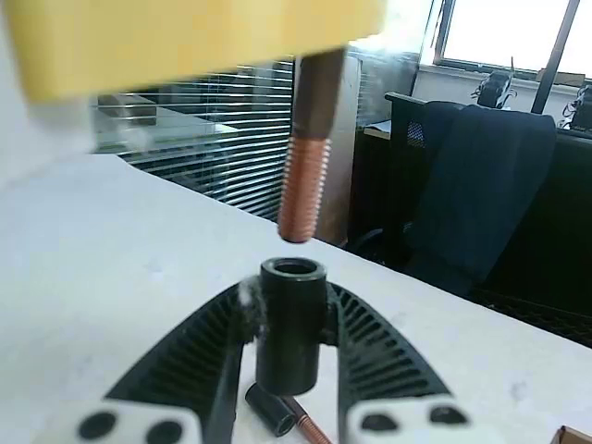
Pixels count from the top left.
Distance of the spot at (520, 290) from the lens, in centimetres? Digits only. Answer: 62.7
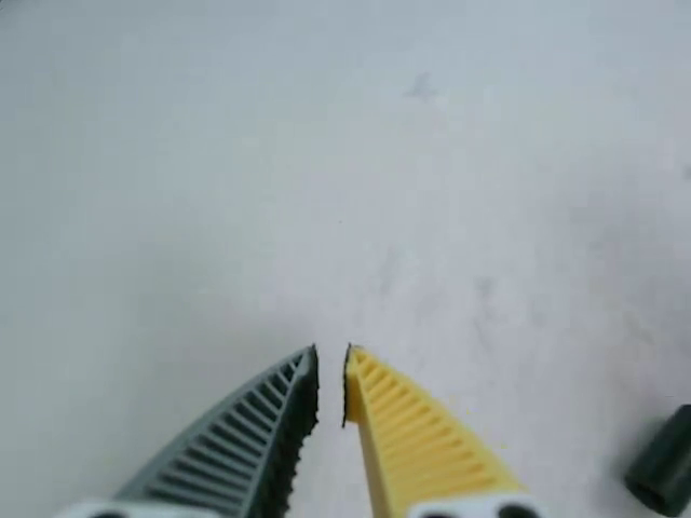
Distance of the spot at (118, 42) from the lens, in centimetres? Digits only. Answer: 34.0
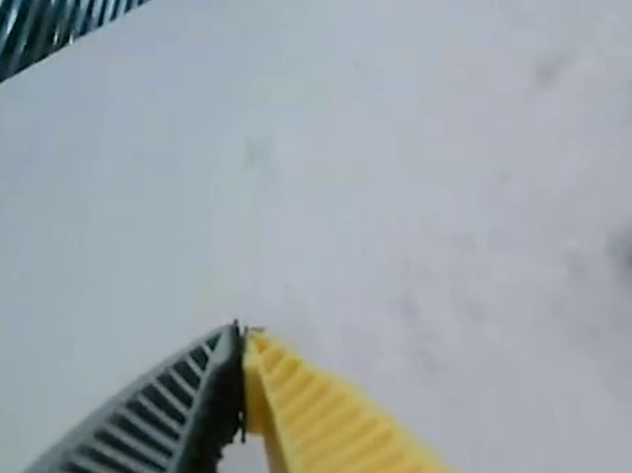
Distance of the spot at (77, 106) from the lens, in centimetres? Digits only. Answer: 44.2
